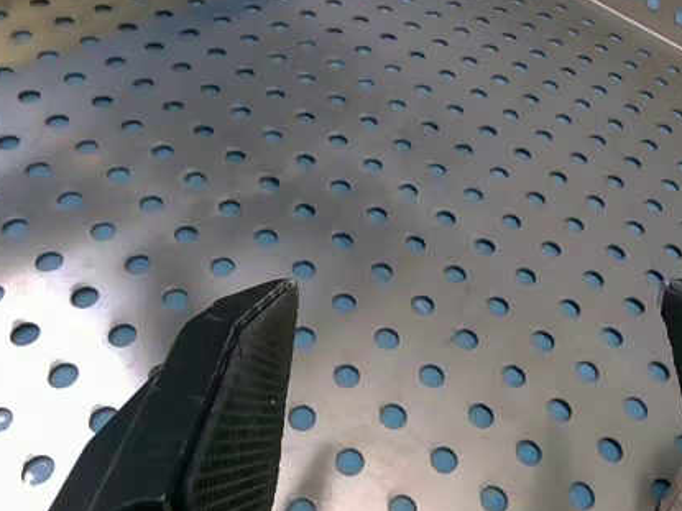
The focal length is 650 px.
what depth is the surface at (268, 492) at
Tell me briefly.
Somewhere near 8.9 cm.
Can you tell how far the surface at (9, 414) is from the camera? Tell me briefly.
Close to 14.7 cm.
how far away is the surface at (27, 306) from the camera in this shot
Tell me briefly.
Close to 16.3 cm.
